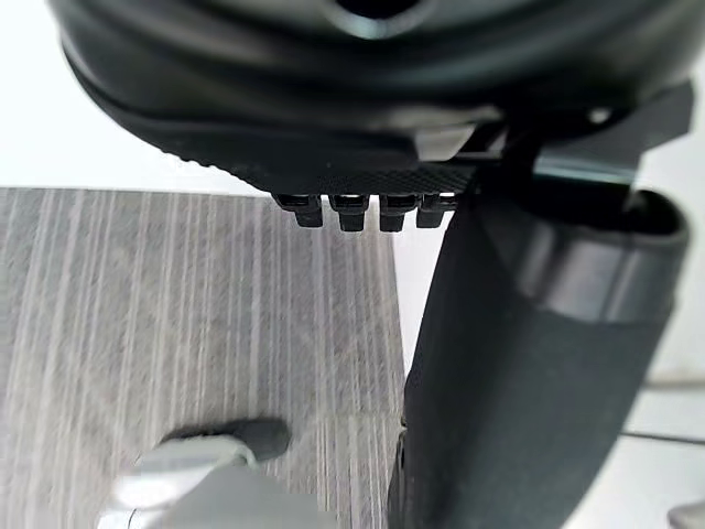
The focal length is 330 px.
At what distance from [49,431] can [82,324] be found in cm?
17.0

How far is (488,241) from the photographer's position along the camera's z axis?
5.0cm

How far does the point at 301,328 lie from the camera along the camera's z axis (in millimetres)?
616

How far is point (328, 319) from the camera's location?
63.0 cm

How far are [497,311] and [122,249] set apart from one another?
0.719 metres

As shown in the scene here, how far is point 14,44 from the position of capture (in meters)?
0.374

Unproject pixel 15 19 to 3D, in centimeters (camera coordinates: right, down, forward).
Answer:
(-39.1, -29.2, 34.4)

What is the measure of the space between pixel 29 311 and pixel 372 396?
60.3 cm

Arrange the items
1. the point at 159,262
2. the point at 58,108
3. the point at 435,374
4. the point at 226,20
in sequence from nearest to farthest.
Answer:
the point at 226,20 < the point at 435,374 < the point at 58,108 < the point at 159,262

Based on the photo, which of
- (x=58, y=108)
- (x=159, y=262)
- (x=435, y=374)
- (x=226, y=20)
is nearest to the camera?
(x=226, y=20)

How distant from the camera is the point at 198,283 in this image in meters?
0.603

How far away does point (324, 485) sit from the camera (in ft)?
1.833

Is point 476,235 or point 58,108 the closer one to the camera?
point 476,235

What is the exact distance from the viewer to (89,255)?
23.04 inches

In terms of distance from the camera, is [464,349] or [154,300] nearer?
[464,349]

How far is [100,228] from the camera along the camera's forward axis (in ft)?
1.971

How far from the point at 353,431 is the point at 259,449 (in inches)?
6.28

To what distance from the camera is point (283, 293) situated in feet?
2.055

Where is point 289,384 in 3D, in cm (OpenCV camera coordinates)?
(-13.8, 18.4, 58.8)

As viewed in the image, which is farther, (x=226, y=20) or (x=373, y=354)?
(x=373, y=354)

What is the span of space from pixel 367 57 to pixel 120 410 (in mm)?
677

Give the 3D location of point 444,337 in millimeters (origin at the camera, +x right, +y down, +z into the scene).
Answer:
(14, 10, 60)

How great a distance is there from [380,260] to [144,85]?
638 millimetres
